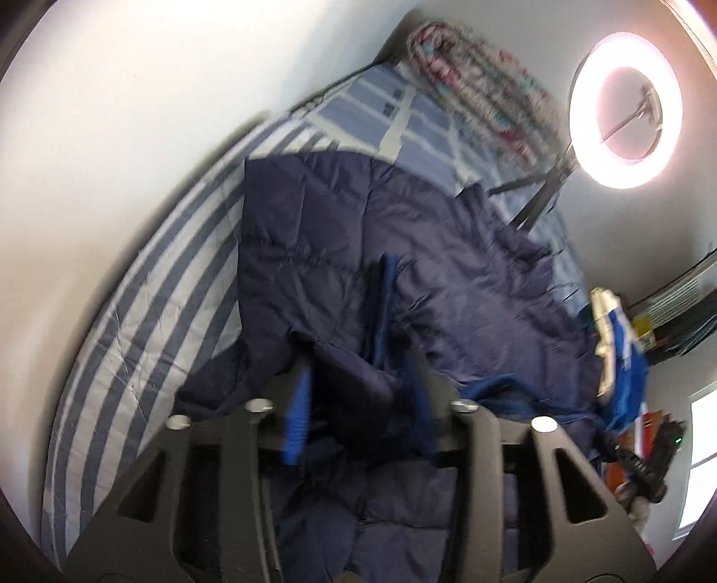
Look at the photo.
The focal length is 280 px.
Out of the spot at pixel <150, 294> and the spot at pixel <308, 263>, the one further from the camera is the spot at pixel <308, 263>.
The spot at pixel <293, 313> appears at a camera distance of 0.173 m.
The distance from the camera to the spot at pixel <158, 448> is 0.048 m.
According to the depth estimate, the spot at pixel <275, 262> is 0.187 m from the camera.
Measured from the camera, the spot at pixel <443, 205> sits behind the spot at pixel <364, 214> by 0.080 m.
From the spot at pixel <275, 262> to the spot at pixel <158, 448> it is 0.150 m.
